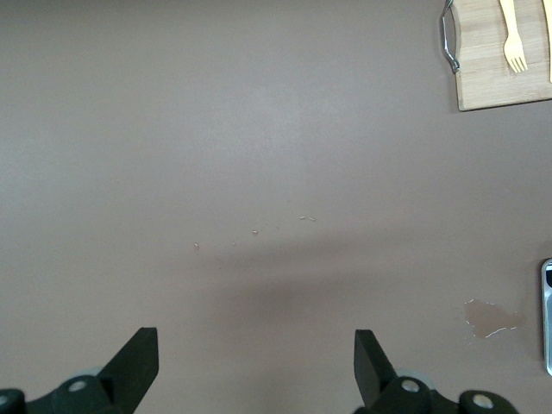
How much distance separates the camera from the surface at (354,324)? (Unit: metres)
0.574 metres
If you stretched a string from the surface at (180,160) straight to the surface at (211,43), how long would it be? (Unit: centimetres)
19.2 centimetres
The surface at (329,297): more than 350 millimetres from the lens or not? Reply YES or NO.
YES
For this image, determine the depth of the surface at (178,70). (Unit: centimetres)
53.1 centimetres
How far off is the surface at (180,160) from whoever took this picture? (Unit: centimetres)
54.9 centimetres
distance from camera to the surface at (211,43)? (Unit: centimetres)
52.4 centimetres
